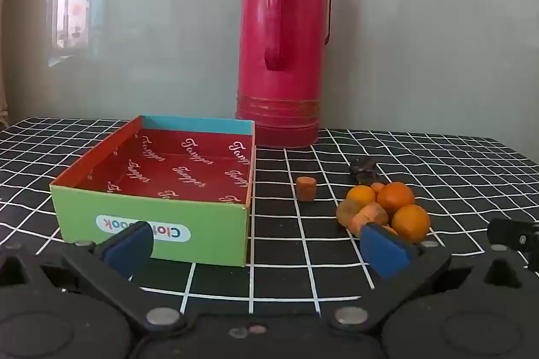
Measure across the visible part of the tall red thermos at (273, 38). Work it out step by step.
Actual size ≈ 14.6 cm
Edge pixels: (239, 38), (329, 40)
Size in the image = √((329 − 239)² + (40 − 38)²) = 90 px
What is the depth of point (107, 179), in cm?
32.6
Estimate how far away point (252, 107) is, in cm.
50.3
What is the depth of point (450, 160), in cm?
49.2
